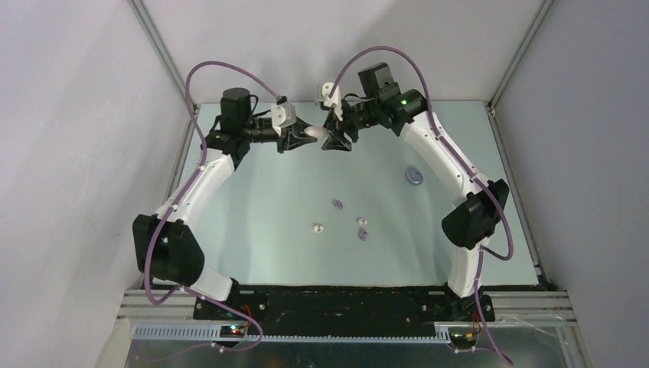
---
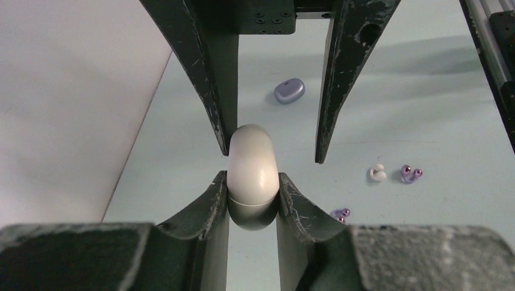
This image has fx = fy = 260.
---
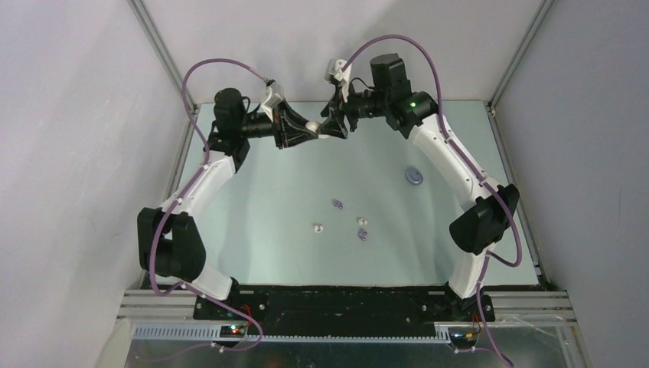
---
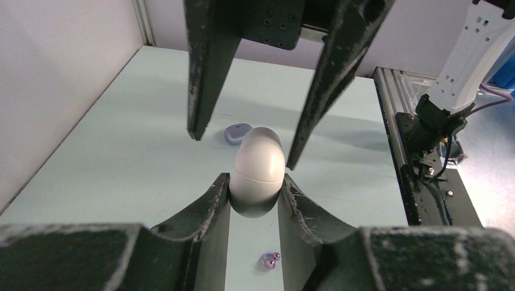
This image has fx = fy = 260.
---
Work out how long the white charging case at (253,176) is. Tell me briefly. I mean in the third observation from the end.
Approximately 5.4 centimeters.
